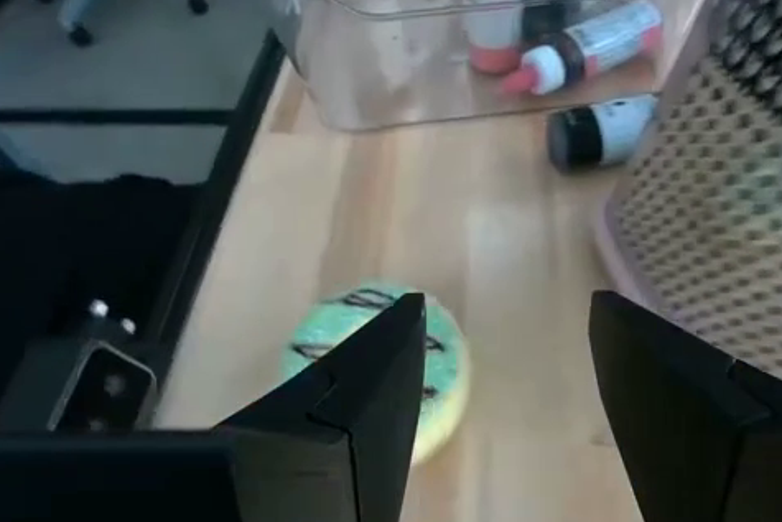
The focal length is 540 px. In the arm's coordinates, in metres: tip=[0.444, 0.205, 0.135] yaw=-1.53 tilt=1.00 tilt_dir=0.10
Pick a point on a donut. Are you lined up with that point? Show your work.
Donut: pixel (326, 328)
Where the gripper would land, going straight down: (530, 475)
Gap right in the picture ≈ -0.083 m
Gap up in the picture ≈ 0.052 m
Picture right, in the arm's axes = (cos(yaw), sin(yaw)) = (cos(-1.53), sin(-1.53)) = (0.041, -0.999)
Picture up, in the arm's axes = (-sin(yaw), cos(yaw)) = (0.999, 0.041)
Move = gap right · picture right + gap up · picture up = -0.083 · (0.041, -0.999) + 0.052 · (0.999, 0.041) = (0.049, 0.085) m
Goal = tip + move = (0.444, 0.205) + (0.049, 0.085) = (0.493, 0.290) m
Length of the move = √(0.049² + 0.085²) = 0.098 m
Lined up (within 0.02 m)? 0.098 ≥ 0.02, so no
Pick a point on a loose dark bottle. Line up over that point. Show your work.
Loose dark bottle: pixel (595, 125)
Where the gripper would land, going straight down: (530, 475)
Gap right in the picture ≈ 0.047 m
Gap up in the picture ≈ 0.169 m
Picture right, in the arm's axes = (cos(yaw), sin(yaw)) = (cos(-1.53), sin(-1.53)) = (0.041, -0.999)
Picture up, in the arm's axes = (-sin(yaw), cos(yaw)) = (0.999, 0.041)
Move = gap right · picture right + gap up · picture up = 0.047 · (0.041, -0.999) + 0.169 · (0.999, 0.041) = (0.171, -0.040) m
Goal = tip + move = (0.444, 0.205) + (0.171, -0.040) = (0.615, 0.165) m
Length of the move = √(0.171² + (-0.040)²) = 0.176 m
Already lined up (within 0.02 m)? 0.176 ≥ 0.02, so no
